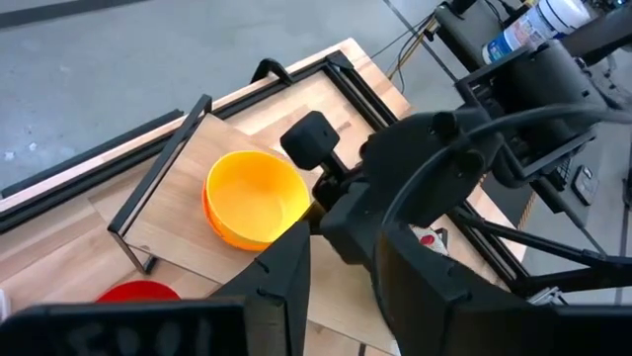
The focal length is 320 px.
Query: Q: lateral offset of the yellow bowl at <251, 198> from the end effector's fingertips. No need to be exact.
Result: About 0.10 m left, I think.
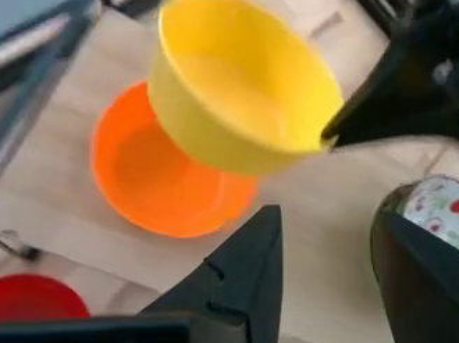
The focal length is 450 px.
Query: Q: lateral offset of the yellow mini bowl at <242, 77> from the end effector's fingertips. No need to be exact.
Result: About 0.05 m left, I think.
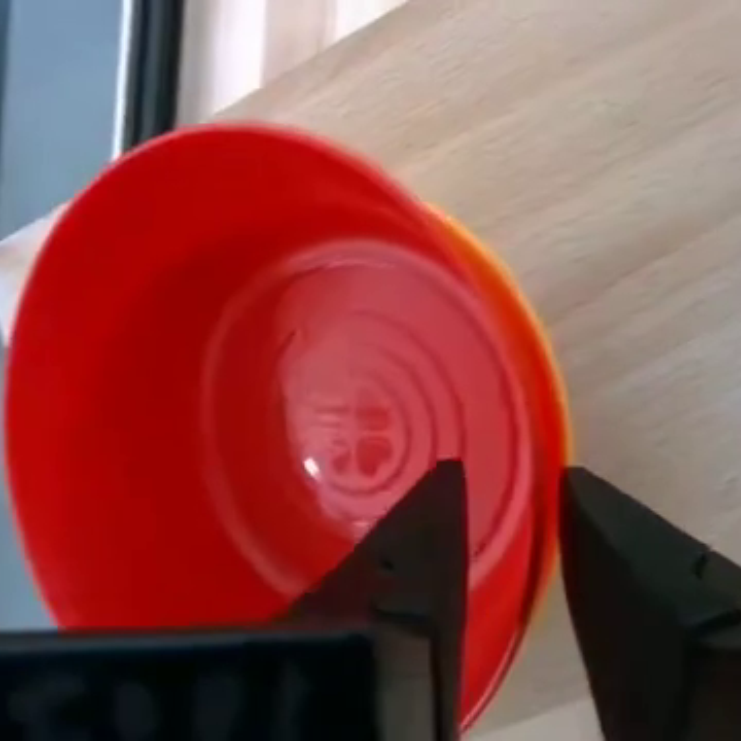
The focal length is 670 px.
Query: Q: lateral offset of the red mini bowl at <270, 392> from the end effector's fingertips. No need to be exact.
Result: About 0.06 m left, I think.
